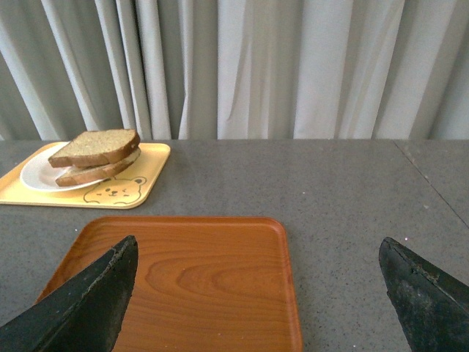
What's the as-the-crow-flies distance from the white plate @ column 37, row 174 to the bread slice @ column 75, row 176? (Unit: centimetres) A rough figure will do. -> ~12 centimeters
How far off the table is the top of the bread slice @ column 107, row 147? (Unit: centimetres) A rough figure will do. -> ~8 centimeters
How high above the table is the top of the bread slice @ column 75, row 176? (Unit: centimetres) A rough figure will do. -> ~5 centimeters
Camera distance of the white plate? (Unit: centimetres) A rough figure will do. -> ~57 centimeters
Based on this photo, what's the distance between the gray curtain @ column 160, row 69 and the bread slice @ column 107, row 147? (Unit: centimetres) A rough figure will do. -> ~22 centimeters
